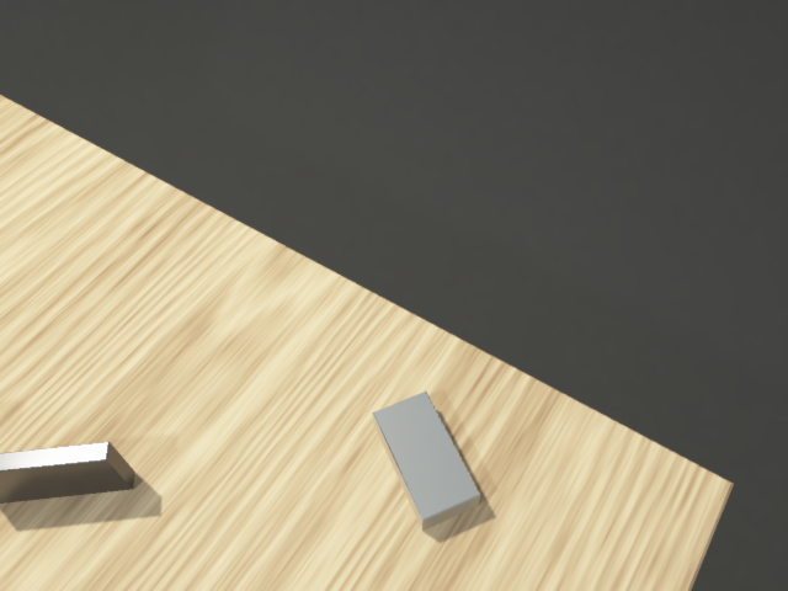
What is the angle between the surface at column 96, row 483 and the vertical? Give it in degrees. ~0 deg
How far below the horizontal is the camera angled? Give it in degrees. ~55 deg
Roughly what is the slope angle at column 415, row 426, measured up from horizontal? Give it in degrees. ~0 deg
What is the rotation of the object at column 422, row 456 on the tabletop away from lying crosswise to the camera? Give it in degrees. ~66 deg
